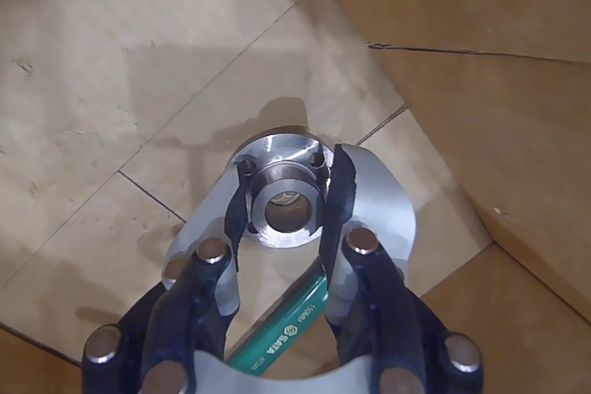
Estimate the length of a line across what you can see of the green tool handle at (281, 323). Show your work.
Physical size ≈ 1.9 cm
Opposite edges: (271, 313), (296, 337)
Apparent size = sqrt((296 - 271)^2 + (337 - 313)^2) = 35 px
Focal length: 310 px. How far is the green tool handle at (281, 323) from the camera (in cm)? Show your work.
Depth = focal length * physical size / apparent size = 310 * 1.9 / 35 = 16.8 cm
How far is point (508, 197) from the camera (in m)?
0.111
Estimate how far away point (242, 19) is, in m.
0.114
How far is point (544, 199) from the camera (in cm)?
8.7
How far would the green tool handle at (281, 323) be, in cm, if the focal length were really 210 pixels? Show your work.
Depth = focal length * physical size / apparent size = 210 * 1.9 / 35 = 11.4 cm
